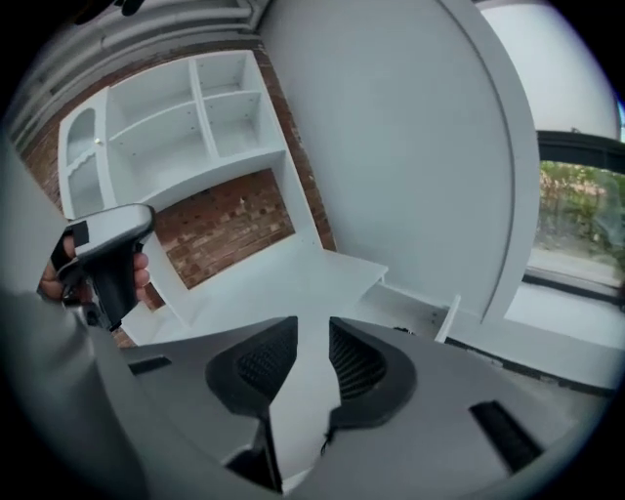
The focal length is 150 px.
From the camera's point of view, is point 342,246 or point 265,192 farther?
point 342,246

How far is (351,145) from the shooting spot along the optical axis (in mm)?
632

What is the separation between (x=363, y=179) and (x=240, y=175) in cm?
62.1

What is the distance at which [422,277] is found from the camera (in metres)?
0.67

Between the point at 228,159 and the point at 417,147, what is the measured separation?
70.4cm

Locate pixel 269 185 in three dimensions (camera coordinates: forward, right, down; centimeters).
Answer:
(83.0, -27.1, -37.2)

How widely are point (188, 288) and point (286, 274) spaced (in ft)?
1.93

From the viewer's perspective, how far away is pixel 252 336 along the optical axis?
0.237 ft

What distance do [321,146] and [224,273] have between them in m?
0.89

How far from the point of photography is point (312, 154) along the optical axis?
868 mm

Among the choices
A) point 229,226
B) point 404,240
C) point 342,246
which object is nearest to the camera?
point 404,240

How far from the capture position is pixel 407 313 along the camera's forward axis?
0.39 meters

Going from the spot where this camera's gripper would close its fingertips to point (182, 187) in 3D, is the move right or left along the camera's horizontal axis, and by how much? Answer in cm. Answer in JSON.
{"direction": "left", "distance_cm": 48.4}

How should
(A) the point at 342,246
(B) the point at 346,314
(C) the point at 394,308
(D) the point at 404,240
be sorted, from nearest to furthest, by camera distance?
(C) the point at 394,308, (B) the point at 346,314, (D) the point at 404,240, (A) the point at 342,246

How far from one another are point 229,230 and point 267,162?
1.368ft

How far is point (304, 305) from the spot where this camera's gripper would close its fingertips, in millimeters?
346

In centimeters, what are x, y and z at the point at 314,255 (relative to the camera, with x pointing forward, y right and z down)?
(70.0, 0.4, 4.1)

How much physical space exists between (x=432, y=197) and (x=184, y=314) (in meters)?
1.13

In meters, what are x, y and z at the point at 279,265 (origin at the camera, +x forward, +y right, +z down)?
(0.738, -0.175, 0.094)

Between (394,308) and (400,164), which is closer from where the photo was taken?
(394,308)

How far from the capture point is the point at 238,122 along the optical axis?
60.4cm

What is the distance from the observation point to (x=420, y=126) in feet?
1.21

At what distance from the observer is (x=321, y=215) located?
104.9 centimetres

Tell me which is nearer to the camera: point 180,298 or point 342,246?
point 180,298

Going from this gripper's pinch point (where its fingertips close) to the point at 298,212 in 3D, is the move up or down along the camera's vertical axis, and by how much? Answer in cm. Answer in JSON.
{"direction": "up", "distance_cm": 22.8}

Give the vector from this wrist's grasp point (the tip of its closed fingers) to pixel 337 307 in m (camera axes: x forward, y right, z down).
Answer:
(0.267, 0.069, 0.108)

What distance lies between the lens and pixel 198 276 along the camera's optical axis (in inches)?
26.94
